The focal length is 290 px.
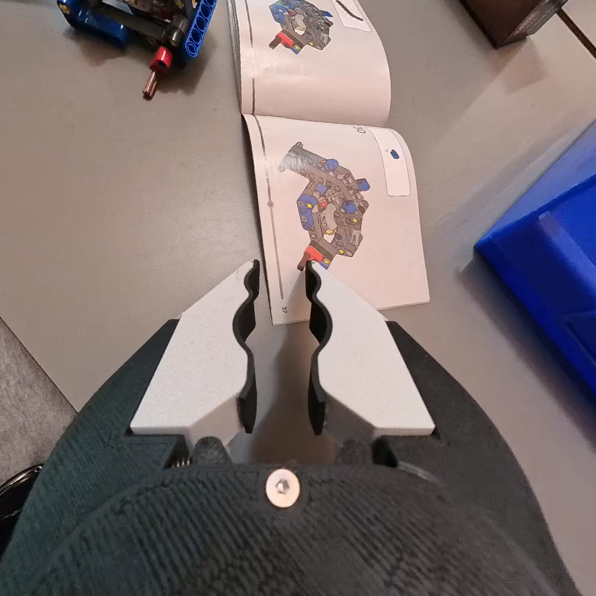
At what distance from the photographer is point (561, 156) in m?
0.270

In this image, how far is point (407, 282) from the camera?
18.4cm

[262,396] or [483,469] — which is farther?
[262,396]

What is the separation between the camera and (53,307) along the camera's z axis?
12.1 centimetres

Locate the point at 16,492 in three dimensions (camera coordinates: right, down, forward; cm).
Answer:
(-19.0, 13.0, 18.7)

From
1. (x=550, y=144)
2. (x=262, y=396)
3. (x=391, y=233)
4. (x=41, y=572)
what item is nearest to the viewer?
(x=41, y=572)

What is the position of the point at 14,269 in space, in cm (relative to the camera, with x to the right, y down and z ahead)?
(-12.5, -1.3, 11.8)

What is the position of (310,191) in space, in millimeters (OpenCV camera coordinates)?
(7, -62, 164)

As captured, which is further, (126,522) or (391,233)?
(391,233)

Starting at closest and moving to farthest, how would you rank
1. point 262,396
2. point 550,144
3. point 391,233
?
point 262,396 → point 391,233 → point 550,144

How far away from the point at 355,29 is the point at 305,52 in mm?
58

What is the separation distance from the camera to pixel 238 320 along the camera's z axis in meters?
0.095

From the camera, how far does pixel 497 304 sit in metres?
0.205

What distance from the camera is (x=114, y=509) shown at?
0.046 meters

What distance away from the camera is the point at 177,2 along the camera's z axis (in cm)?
13.4

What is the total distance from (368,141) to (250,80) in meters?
0.082

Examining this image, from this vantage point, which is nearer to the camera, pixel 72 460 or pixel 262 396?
pixel 72 460

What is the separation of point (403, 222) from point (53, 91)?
0.210 m

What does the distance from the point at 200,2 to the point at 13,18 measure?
10.1 centimetres

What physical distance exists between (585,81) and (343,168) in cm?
35.2

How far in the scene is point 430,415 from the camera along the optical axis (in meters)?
0.068

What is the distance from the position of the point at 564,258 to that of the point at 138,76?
255 mm

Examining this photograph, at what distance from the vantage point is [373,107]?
19.7 cm
